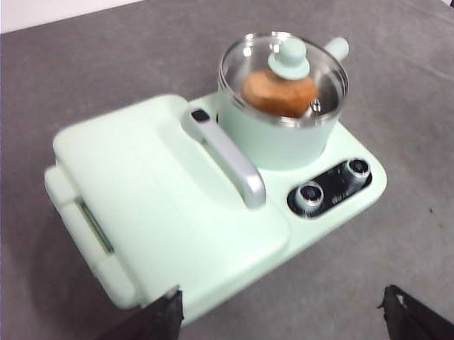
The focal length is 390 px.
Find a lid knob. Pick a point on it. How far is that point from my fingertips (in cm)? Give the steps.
Where the fingertips would meet: pixel (287, 299), depth: about 12.3 cm
Lid knob: pixel (289, 64), depth: about 44.8 cm
Ahead = object depth - fingertip depth = 44.8 - 12.3 = 32.5 cm
Right of the fingertips: about 0.6 cm
Down from the fingertips: about -19.0 cm
Distance = sqrt(ahead^2 + right^2 + down^2) = sqrt(32.5^2 + 0.6^2 + (-19.0)^2) = 37.7 cm
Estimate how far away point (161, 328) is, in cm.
10.4
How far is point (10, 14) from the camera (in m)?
0.620
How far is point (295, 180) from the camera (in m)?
0.495
